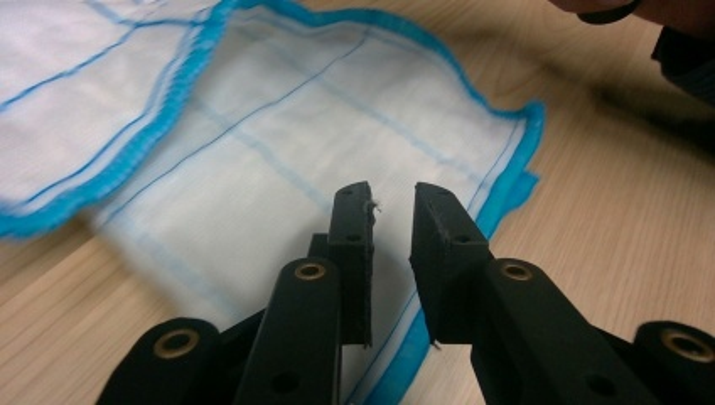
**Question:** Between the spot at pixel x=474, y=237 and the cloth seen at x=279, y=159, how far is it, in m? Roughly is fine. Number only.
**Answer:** 0.09

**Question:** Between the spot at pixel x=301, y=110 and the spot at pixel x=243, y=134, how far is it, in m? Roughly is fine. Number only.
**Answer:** 0.03

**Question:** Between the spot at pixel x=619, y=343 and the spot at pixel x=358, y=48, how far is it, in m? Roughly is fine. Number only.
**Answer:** 0.16

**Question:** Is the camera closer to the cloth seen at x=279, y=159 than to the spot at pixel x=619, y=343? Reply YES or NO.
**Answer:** NO

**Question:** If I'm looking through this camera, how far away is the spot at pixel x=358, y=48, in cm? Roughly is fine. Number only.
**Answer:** 18

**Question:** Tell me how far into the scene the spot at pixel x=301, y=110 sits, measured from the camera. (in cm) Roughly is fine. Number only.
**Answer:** 16

